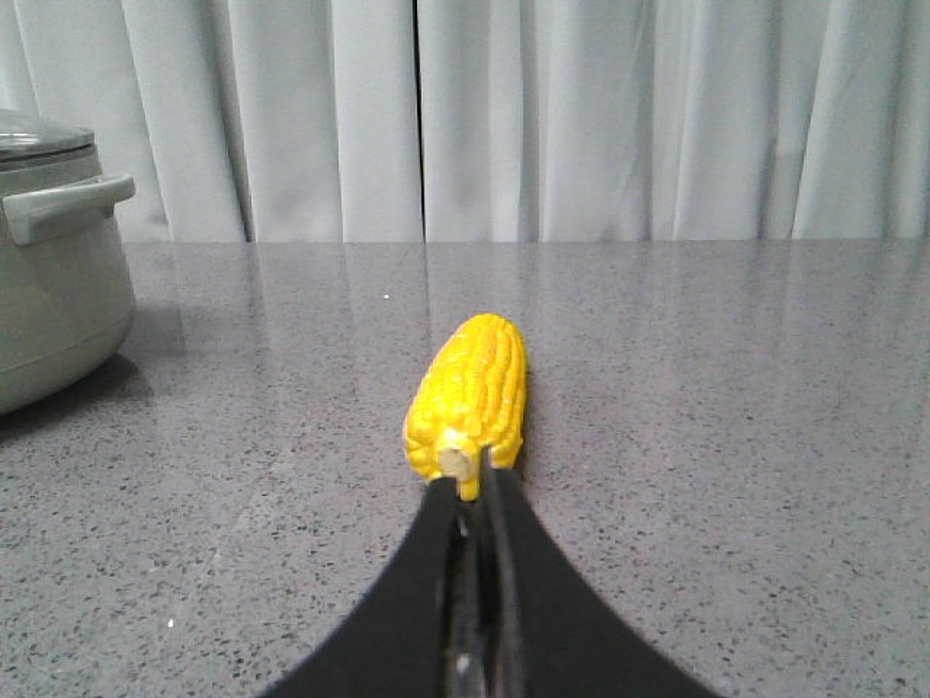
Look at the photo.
**Measuring distance in pixels from the image's bottom edge, which of the corn or the pot handle is closer?
1: the corn
2: the pot handle**
1

**If I rotate the picture 270 degrees clockwise, is the gripper above or below the pot handle?
1: above
2: below**
1

**To move the view from the corn over to the pot handle, should the camera pan left or right?
1: right
2: left**
2

